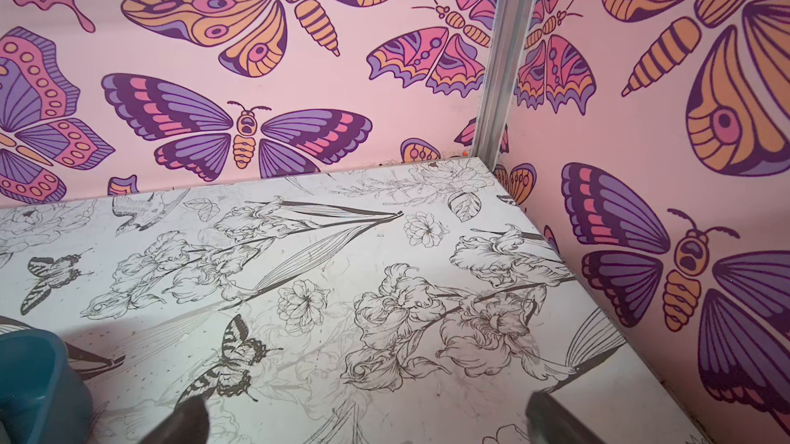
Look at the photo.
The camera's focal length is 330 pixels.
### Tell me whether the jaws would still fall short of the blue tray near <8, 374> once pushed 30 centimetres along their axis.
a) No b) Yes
a)

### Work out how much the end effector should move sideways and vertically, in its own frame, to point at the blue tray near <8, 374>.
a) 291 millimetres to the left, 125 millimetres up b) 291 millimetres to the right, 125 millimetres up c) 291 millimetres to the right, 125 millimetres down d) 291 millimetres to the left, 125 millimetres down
d)

